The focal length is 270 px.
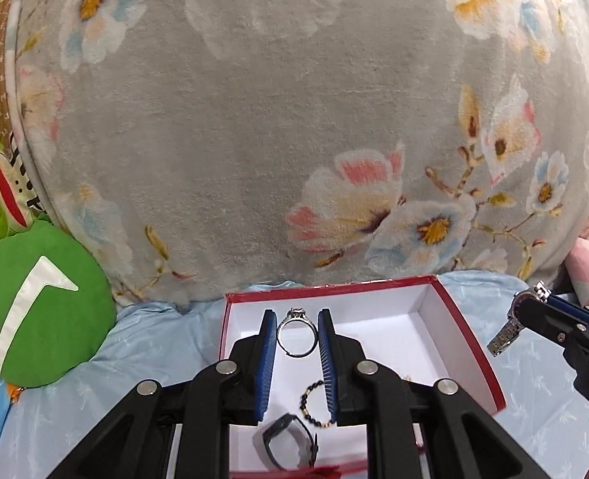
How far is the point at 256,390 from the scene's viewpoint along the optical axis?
2.62 inches

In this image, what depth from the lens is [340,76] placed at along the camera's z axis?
26.7 cm

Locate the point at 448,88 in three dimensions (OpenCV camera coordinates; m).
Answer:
(0.211, -0.210, 0.276)

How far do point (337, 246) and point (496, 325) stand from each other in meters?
0.357

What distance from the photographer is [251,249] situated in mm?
425

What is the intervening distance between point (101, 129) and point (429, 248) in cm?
57.4

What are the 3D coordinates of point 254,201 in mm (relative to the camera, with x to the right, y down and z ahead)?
(-57, -53, 369)

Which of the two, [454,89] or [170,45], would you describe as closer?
[170,45]

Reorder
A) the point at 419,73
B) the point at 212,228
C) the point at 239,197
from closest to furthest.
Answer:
the point at 419,73 → the point at 239,197 → the point at 212,228

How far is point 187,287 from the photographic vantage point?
461mm

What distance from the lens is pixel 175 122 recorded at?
29.0cm

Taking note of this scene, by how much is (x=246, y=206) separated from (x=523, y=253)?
0.629 m

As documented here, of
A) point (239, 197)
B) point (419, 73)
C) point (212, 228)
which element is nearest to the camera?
point (419, 73)

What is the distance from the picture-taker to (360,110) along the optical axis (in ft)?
0.964

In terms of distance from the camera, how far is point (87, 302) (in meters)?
0.380

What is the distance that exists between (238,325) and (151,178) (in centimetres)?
25.9

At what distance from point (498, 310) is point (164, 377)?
0.623 meters

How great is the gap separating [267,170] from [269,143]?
0.126ft

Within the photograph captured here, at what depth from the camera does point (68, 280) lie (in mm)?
354

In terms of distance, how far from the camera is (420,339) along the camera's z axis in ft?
1.256

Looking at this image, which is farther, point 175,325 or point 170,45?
point 175,325

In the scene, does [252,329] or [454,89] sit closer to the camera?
[454,89]

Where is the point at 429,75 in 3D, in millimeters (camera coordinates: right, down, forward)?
(176, -216, 265)
